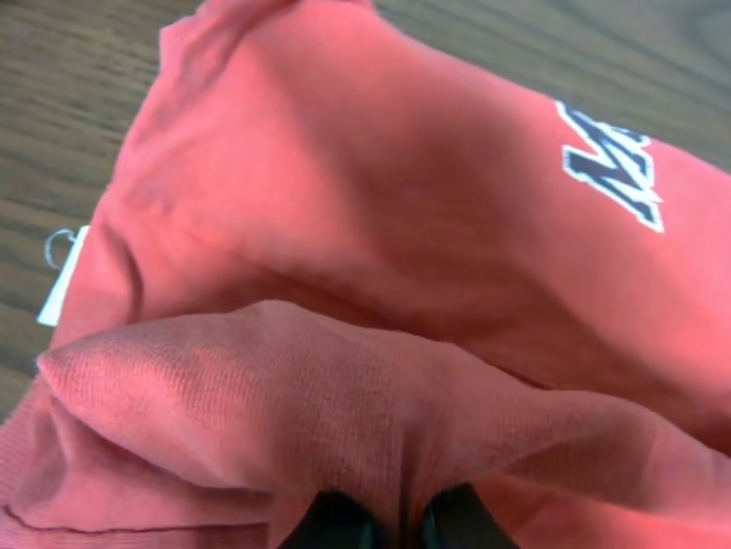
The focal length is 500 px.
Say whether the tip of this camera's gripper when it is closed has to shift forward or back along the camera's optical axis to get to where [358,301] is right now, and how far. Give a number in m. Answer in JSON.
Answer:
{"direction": "forward", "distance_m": 0.070}

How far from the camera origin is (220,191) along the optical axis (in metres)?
0.167

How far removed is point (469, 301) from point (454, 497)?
108mm

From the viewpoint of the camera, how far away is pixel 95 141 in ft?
0.569

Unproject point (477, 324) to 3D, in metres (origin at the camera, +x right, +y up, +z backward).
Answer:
(0.039, -0.017, -0.168)

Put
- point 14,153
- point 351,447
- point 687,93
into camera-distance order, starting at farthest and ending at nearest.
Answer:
point 687,93
point 14,153
point 351,447

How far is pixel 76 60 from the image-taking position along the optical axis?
0.182 meters

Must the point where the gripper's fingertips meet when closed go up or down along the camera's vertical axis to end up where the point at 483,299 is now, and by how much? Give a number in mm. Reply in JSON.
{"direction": "up", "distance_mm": 25}

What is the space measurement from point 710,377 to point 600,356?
4.3 centimetres

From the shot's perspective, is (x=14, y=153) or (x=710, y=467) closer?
(x=710, y=467)

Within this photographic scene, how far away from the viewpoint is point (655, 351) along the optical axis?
0.174 m

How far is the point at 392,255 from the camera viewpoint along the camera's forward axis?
170 millimetres

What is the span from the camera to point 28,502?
13.0 centimetres

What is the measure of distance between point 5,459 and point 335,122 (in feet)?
0.468

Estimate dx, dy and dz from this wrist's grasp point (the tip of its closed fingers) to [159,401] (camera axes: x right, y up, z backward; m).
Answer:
(-0.048, 0.007, -0.012)

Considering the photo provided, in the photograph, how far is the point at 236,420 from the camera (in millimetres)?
98

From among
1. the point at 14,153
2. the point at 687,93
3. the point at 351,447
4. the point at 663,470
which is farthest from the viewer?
the point at 687,93

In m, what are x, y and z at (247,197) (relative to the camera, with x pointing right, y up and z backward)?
(-0.039, 0.026, -0.168)

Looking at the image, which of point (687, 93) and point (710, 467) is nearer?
point (710, 467)

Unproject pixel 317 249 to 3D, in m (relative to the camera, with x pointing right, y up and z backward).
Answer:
(-0.016, 0.008, -0.167)

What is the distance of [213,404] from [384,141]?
0.387 feet

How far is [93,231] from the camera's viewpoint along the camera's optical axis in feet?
0.519

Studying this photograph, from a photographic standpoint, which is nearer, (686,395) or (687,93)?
(686,395)

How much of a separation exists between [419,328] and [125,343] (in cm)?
8.7

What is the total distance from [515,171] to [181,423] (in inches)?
5.63

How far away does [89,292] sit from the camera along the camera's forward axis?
0.500 ft

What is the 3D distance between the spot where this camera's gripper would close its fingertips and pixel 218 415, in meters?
0.035
